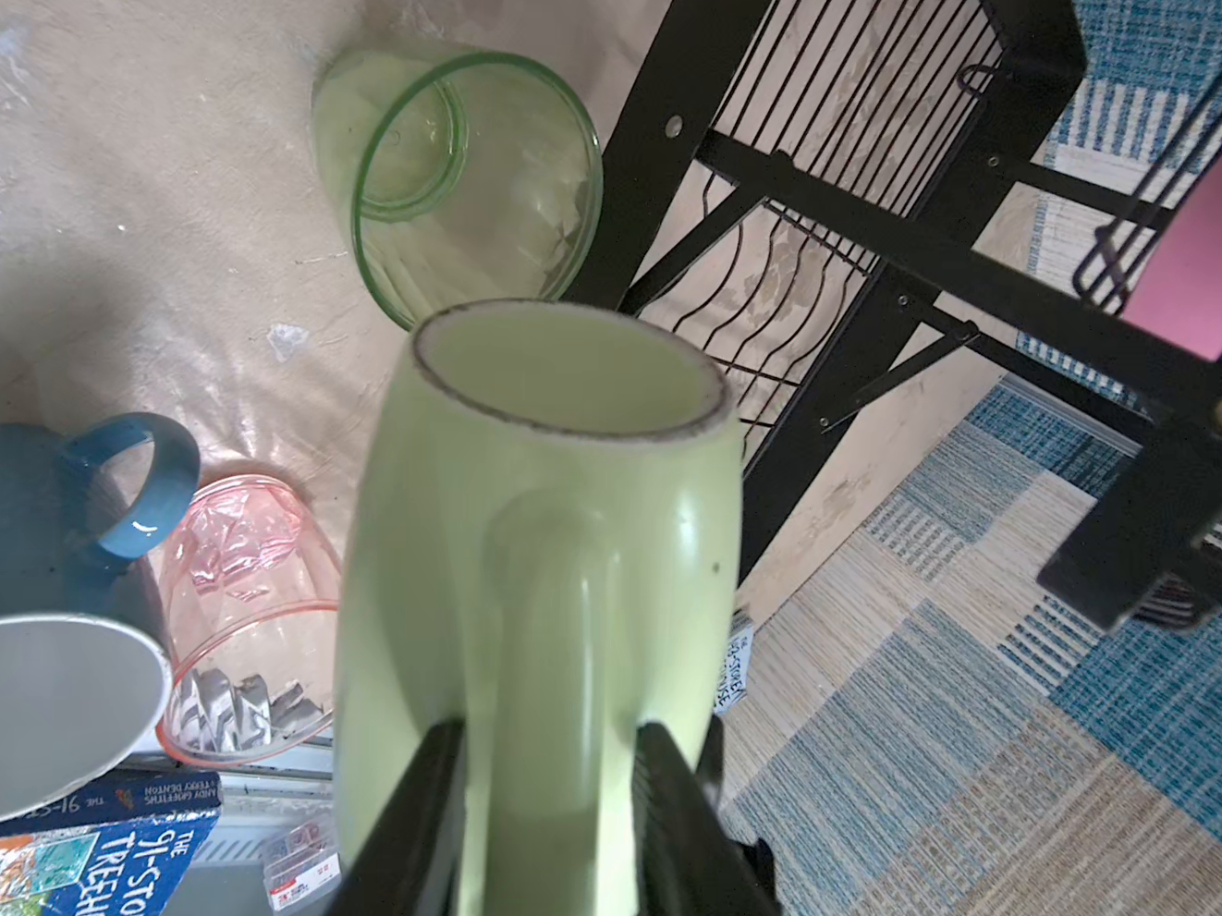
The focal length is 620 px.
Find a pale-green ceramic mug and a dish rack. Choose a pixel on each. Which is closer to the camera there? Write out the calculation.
Pale-green ceramic mug: at (562, 581), depth ≈ 8.6 cm
Dish rack: at (852, 92), depth ≈ 35.7 cm
Compare the depths: 8.6 < 35.7
Answer: pale-green ceramic mug
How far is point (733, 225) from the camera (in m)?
0.232
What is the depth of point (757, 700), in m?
0.828
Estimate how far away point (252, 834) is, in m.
0.422
